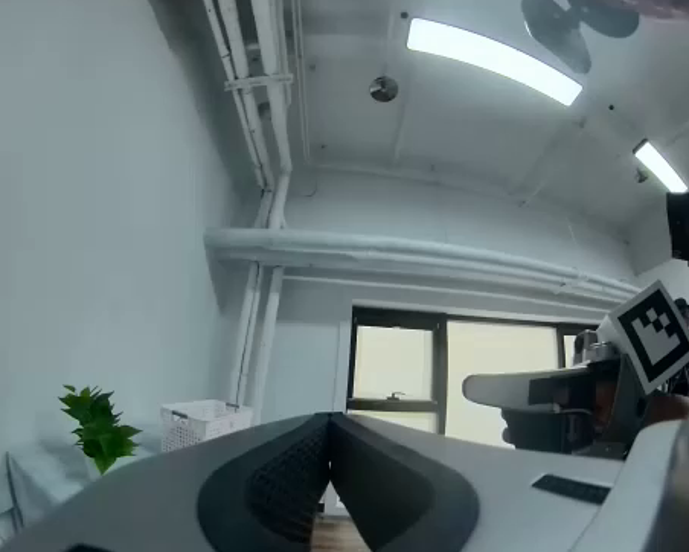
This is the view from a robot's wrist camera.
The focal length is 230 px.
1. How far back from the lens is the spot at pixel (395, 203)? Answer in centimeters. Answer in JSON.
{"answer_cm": 226.3}
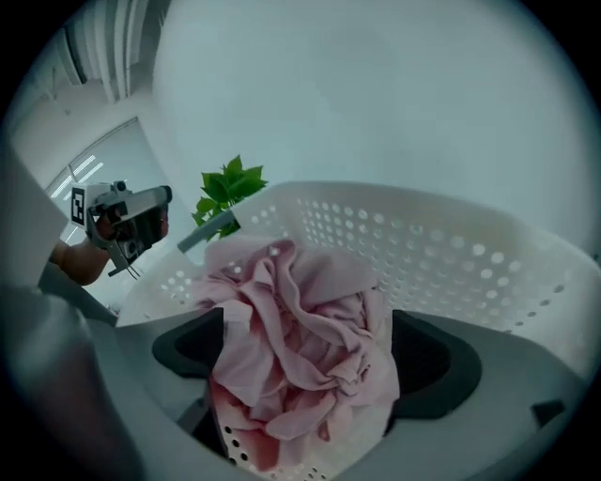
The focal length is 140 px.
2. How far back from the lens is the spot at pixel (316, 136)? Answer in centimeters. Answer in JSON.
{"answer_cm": 44.8}
